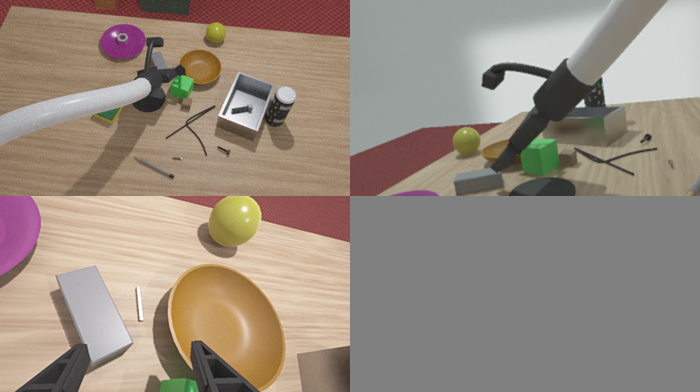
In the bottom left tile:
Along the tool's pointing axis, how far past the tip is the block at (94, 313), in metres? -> 0.030 metres
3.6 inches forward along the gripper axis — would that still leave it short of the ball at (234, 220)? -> yes
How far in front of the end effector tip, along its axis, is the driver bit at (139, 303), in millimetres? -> 67 millimetres
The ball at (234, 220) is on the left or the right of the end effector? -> right
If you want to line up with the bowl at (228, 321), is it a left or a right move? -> right
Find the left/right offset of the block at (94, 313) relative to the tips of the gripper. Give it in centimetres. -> 3.7 centimetres left
